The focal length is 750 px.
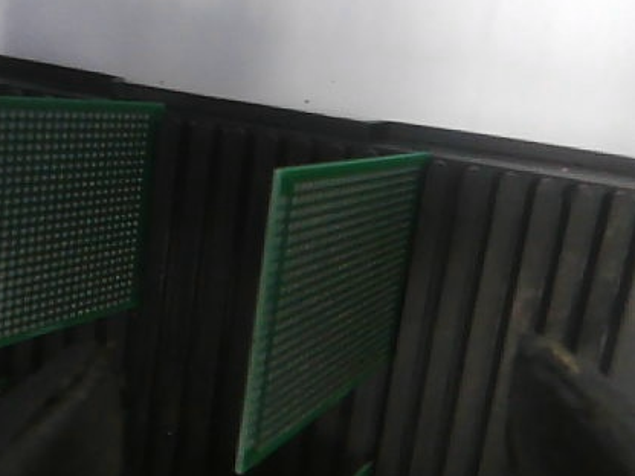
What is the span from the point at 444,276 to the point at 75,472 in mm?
130

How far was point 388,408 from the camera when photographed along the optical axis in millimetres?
213

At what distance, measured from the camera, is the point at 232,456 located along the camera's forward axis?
22.3cm

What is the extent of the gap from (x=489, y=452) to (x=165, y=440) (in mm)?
94

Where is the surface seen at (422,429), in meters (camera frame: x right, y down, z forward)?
(0.029, 0.054, 0.213)

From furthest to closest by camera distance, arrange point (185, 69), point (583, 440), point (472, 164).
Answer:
point (185, 69), point (472, 164), point (583, 440)

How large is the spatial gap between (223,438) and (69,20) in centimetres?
14.3

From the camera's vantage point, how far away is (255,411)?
145 mm

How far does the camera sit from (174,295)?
217 millimetres

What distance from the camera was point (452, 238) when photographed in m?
0.20

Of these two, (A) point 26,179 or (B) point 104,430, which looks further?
(A) point 26,179

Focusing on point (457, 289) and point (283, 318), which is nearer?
point (283, 318)

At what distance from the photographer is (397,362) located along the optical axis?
0.21 meters

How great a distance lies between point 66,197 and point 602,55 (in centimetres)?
15.9

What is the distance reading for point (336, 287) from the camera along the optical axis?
0.17 m

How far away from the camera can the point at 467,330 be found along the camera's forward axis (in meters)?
0.21

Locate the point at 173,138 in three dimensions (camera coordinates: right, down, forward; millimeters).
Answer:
(-41, -28, 209)

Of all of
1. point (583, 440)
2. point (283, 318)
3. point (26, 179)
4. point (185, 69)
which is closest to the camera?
point (583, 440)

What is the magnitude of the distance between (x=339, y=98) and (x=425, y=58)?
0.03 meters

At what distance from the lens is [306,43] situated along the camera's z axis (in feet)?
0.77

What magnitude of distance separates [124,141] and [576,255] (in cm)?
12.3

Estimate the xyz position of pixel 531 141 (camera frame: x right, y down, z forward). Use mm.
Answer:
(65, -30, 229)

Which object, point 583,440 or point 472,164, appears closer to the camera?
point 583,440
